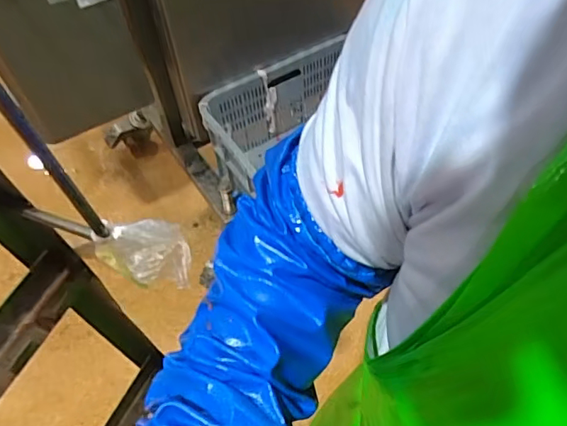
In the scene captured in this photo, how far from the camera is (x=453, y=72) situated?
189mm

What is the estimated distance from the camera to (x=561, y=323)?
17.3 cm

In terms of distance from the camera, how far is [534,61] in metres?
0.167

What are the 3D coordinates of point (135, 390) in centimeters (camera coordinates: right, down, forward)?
(-22.1, 27.1, 79.0)

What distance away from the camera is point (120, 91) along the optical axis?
1.228 m

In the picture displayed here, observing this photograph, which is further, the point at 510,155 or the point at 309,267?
the point at 309,267

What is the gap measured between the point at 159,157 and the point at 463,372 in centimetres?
164.0

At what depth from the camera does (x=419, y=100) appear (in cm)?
20.3

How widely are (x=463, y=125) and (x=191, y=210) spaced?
1586 millimetres

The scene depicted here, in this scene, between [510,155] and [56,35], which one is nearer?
[510,155]

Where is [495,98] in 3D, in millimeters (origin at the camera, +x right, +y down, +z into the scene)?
(78, -43, 178)

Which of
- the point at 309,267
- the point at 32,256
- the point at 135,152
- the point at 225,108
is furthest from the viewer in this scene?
the point at 135,152

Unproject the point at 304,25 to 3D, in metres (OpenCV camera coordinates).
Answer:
(0.063, -0.521, 1.423)

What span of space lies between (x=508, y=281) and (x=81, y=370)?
1418mm

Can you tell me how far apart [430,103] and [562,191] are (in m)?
0.067

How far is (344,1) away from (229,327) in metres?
1.291

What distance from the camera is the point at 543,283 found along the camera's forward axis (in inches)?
6.68

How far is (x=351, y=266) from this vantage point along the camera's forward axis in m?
0.325

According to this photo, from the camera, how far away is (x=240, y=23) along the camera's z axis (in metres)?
1.287

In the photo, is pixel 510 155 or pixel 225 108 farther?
pixel 225 108

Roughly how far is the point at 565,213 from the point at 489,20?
76 mm

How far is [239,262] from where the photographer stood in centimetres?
35.9

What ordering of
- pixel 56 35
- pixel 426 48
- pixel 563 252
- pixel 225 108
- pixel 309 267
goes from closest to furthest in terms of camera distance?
pixel 563 252, pixel 426 48, pixel 309 267, pixel 56 35, pixel 225 108
